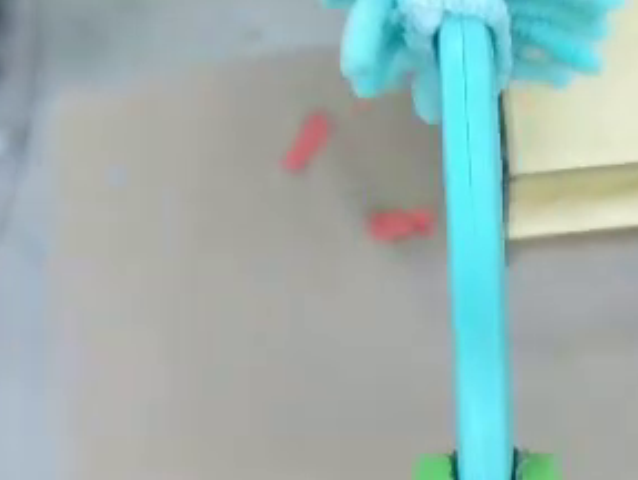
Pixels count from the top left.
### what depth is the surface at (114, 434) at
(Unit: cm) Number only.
68.1

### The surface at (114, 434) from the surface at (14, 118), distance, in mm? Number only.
1342

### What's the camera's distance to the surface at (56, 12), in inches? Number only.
72.7

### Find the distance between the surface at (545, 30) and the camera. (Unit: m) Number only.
0.145

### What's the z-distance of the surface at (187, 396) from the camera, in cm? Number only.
67.0

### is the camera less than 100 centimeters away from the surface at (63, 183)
Yes.

